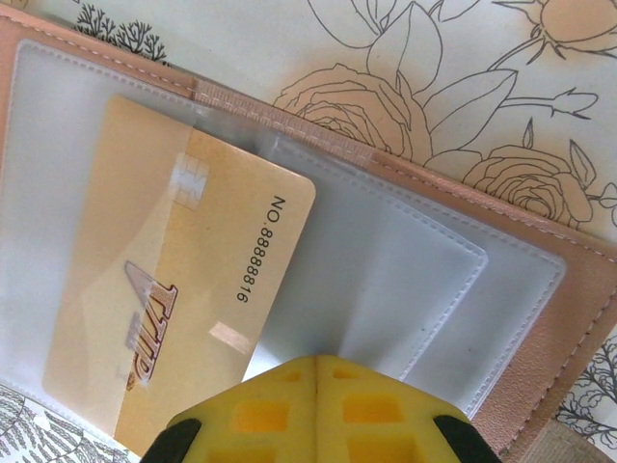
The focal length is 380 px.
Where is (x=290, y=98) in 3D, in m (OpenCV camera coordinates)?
(-0.005, -0.031, 0.088)

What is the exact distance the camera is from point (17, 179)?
11.1 cm

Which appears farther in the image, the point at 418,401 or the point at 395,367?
the point at 395,367

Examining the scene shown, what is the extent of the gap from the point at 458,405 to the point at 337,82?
0.271ft

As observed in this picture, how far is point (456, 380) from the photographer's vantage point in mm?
91

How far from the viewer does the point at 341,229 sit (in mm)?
89

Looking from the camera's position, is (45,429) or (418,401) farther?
(45,429)

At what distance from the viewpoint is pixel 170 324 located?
0.333 ft

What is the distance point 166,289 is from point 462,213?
0.077 meters

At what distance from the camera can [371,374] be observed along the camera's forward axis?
0.260ft

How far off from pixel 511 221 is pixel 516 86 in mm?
28

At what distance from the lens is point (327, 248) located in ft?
0.296

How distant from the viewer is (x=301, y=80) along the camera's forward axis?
86 millimetres

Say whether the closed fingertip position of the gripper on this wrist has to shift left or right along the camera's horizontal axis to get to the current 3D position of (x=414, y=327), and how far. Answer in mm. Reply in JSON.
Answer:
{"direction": "right", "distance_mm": 23}

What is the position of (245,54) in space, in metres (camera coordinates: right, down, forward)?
(-0.016, -0.042, 0.089)

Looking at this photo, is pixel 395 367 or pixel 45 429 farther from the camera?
pixel 45 429

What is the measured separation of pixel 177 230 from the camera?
0.319 feet

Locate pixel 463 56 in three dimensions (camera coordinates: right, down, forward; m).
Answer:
(0.031, -0.036, 0.077)

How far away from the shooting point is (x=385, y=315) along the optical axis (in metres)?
0.090

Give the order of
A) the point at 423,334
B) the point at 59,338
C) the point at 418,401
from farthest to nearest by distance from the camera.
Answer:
the point at 59,338 > the point at 423,334 > the point at 418,401

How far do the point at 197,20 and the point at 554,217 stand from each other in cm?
9.3

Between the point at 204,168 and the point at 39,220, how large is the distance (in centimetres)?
6.1

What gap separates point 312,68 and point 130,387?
101 mm

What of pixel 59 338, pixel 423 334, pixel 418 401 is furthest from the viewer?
pixel 59 338

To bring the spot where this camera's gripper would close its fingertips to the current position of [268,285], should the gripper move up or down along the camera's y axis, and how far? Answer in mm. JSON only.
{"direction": "up", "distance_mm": 22}

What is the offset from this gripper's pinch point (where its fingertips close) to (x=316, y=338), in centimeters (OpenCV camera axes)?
(0.0, -0.8, 0.3)

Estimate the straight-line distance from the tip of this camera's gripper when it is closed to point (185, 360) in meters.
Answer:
0.036
